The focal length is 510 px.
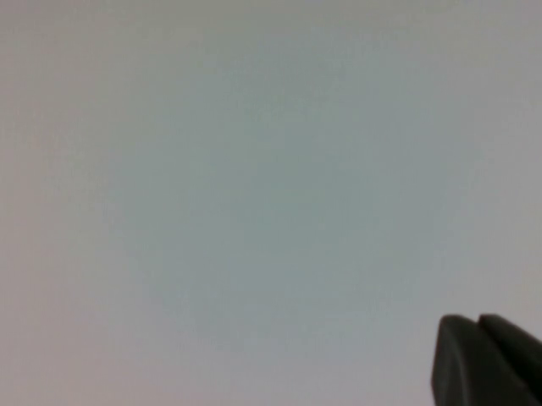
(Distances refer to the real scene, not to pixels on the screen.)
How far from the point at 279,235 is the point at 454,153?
136mm

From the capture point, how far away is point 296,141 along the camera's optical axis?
0.366m

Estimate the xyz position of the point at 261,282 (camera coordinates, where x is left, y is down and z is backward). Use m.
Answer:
(0.006, 0.050, -0.379)

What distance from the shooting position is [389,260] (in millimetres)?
372

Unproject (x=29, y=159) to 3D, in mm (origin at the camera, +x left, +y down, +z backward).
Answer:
(174, -40, -376)

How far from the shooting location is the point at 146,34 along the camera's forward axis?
36.3 centimetres

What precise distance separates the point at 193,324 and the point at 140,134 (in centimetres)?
14.6

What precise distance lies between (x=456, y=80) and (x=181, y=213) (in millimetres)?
215

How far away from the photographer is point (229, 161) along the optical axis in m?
0.369

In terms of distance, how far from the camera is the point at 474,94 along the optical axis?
35.8 centimetres

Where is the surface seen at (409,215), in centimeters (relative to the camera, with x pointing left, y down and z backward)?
(-10.0, 0.0, -36.8)

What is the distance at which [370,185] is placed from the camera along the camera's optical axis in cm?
36.7

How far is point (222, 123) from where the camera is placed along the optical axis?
1.203ft

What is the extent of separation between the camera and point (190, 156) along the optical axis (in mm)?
371

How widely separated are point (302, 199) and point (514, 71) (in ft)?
0.555

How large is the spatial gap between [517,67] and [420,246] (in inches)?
5.50

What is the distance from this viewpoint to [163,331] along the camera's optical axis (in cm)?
38.7

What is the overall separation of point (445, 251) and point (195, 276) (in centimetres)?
18.3
